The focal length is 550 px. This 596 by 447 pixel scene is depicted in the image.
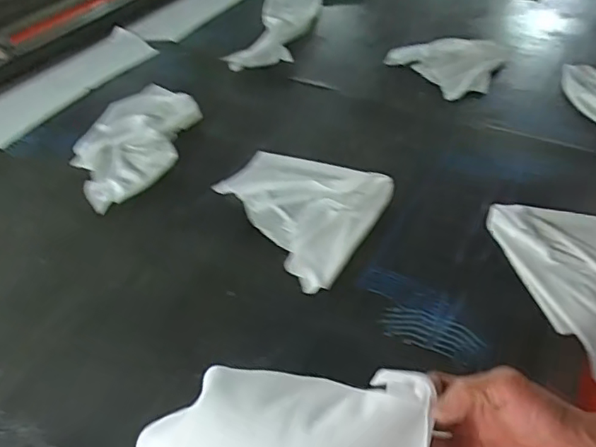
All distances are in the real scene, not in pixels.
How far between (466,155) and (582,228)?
0.726 ft

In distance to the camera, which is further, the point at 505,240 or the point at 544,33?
the point at 544,33

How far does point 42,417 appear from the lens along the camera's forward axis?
565 millimetres

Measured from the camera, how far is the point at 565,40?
46.45 inches

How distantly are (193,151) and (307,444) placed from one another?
0.609 m

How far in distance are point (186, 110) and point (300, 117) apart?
0.208 m

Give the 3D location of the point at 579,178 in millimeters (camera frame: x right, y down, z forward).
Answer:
(436, -70, 847)

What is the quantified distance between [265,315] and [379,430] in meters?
0.287

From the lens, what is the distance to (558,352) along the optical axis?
61.2 centimetres

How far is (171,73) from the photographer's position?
1043 millimetres

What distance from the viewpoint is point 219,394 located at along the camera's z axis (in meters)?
0.439

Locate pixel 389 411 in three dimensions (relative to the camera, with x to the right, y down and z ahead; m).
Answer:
(0.065, 0.134, 0.388)

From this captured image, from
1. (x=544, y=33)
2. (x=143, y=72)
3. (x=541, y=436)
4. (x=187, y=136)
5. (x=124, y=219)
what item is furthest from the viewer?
(x=544, y=33)

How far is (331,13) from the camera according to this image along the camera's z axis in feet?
4.028

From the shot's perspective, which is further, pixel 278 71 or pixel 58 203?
pixel 278 71

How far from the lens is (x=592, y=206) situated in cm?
87.6

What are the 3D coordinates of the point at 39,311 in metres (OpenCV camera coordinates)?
(-0.317, 0.108, 0.670)

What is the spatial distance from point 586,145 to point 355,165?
37.1 centimetres

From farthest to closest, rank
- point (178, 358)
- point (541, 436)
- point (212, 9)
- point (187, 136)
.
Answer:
point (212, 9) → point (187, 136) → point (178, 358) → point (541, 436)

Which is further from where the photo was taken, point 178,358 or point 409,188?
point 409,188

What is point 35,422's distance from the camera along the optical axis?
0.562 meters

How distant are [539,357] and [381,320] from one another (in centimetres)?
18.0

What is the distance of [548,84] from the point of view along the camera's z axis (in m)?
1.014
